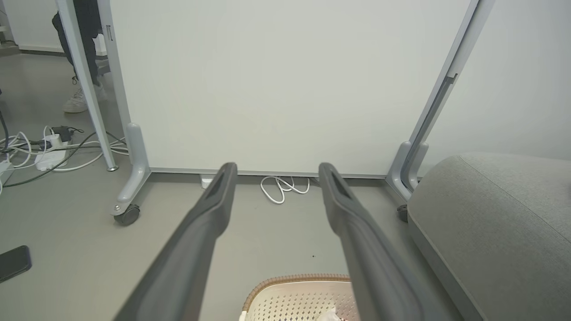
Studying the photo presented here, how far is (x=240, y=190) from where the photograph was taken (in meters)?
0.822

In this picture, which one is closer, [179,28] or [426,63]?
[179,28]

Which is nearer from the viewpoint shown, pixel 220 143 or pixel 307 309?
pixel 307 309

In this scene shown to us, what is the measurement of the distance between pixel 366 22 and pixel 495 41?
0.443m

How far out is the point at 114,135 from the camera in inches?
41.50

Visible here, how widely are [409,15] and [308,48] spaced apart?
29.5cm

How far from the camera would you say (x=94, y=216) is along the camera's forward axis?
0.640m

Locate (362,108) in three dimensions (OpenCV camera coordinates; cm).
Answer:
(26.0, -15.2, 72.9)

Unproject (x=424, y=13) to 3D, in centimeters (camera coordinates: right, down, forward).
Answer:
(39.0, -39.4, 59.5)

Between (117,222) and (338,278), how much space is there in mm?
639

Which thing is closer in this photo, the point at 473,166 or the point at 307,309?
the point at 307,309

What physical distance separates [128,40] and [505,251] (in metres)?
0.960

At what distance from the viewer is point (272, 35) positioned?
58.3 cm

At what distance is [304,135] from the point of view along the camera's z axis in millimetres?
757

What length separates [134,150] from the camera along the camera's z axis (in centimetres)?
69.2

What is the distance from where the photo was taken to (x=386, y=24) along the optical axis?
60.0 cm

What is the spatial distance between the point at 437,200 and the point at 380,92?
0.364 metres

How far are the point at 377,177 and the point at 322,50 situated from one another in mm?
568

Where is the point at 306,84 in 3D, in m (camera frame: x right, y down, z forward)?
(0.064, -0.210, 0.663)

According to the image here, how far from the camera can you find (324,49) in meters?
0.617

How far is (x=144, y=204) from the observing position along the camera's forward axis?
707 millimetres
